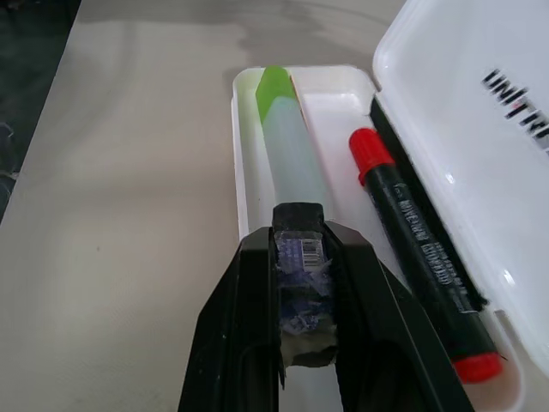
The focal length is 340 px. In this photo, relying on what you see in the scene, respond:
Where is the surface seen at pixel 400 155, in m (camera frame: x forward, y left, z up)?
(0.176, -0.068, 0.026)

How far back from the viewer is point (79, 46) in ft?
0.881

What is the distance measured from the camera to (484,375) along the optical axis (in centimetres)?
11.4

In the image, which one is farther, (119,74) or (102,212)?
(119,74)

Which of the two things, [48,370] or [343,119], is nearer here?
[48,370]

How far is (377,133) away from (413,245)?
78 mm

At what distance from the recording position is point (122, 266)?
0.508ft

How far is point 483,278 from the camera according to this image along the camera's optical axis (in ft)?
0.446

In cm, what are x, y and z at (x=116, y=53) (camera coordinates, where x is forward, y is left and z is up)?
(26.3, 12.0, 11.9)

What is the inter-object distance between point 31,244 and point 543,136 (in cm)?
21.7

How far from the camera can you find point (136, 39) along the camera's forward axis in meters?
0.276

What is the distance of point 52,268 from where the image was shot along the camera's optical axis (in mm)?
151

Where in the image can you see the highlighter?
(291, 146)

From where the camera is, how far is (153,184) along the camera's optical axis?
184 mm

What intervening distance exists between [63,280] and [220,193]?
8.4 cm

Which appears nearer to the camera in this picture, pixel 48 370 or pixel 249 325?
pixel 249 325

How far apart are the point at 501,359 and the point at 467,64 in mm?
125

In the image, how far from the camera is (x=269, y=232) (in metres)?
0.093
